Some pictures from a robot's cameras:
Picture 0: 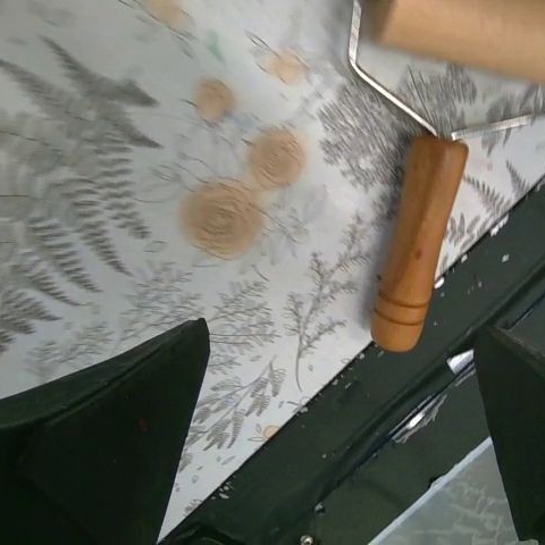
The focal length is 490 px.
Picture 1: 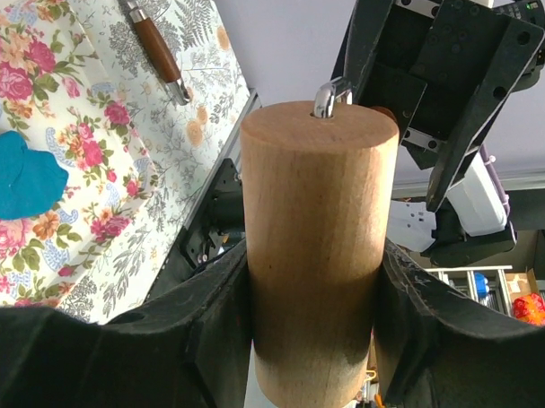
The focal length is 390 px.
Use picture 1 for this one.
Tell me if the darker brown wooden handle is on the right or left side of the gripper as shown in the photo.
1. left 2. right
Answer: 1
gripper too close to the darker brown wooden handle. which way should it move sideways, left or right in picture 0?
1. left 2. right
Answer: 1
